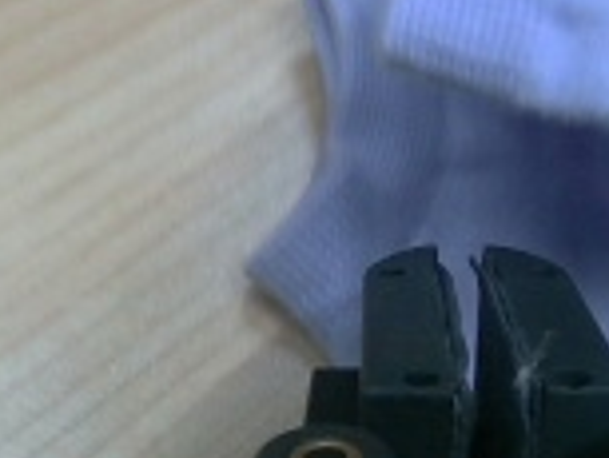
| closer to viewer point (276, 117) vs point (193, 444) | point (193, 444) |
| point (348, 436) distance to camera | 69 mm |
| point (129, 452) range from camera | 117 mm |
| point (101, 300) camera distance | 128 mm |
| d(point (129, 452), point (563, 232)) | 65 mm |
